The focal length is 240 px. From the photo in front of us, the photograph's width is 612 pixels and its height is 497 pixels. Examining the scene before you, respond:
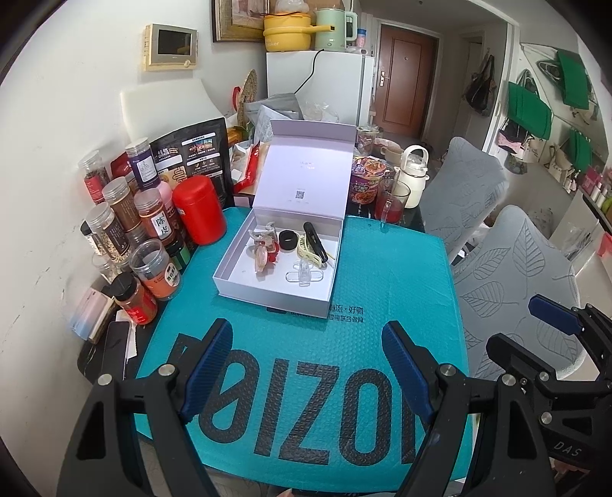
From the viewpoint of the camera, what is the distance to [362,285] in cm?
48.1

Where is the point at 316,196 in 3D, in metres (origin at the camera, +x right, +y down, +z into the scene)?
(0.029, -0.147, 0.542)

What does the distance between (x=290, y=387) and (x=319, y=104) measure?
35.07 inches

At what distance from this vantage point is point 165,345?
37.7 centimetres

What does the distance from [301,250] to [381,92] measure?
3.831 m

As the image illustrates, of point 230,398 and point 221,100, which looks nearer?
point 230,398

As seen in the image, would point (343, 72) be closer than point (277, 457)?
No

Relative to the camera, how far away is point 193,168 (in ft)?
1.678

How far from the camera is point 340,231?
51.2 cm

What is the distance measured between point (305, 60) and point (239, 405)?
1.247 m

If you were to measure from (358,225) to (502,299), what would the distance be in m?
0.425

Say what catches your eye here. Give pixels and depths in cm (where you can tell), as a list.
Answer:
- red drink glass (392,203)
- white kettle (411,172): 58.8 cm
- noodle cup (367,180): 61.1 cm
- red canister (199,214): 49.0 cm
- teal mailer (383,291): 47.2 cm
- black clip (314,239): 51.5 cm

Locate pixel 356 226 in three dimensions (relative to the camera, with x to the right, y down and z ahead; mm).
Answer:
(133, -85, 594)

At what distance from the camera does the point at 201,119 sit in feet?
1.938

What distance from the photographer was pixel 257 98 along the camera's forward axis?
0.976 meters

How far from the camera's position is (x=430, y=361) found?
78 millimetres

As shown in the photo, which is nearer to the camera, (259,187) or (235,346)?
(235,346)

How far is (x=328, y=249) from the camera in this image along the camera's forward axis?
0.544 meters
